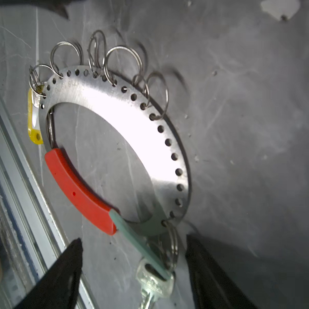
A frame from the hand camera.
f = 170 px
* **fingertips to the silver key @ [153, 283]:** 1.4 inches
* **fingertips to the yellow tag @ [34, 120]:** 5.0 inches
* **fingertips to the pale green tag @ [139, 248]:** 0.4 inches
